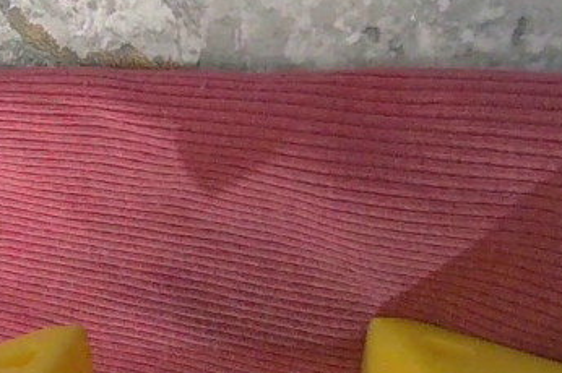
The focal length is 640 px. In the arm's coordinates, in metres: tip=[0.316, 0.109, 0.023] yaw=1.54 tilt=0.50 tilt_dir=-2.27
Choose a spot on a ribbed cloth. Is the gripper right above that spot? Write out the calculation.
Ribbed cloth: pixel (224, 224)
Spot straight below the gripper: (248, 331)
Gap right in the picture ≈ -0.003 m
Gap up in the picture ≈ 0.017 m
Picture right, in the arm's axes = (cos(yaw), sin(yaw)) = (cos(1.54), sin(1.54)) = (0.031, 1.000)
Picture up, in the arm's axes = (-sin(yaw), cos(yaw)) = (-1.000, 0.031)
Move = gap right · picture right + gap up · picture up = -0.003 · (0.031, 1.000) + 0.017 · (-1.000, 0.031) = (-0.017, -0.002) m
Goal = tip + move = (0.316, 0.109) + (-0.017, -0.002) = (0.299, 0.107) m
Distance to move = √((-0.017)² + (-0.002)²) = 0.017 m
Lined up (within 0.02 m)? 0.017 < 0.02, so yes
